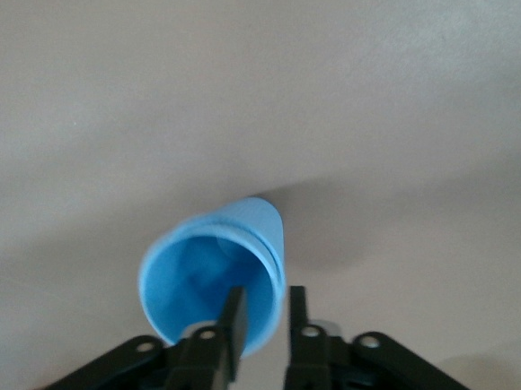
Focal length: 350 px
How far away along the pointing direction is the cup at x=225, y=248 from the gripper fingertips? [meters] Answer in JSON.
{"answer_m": 0.121}
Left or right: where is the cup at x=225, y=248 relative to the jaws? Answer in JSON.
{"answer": "left"}
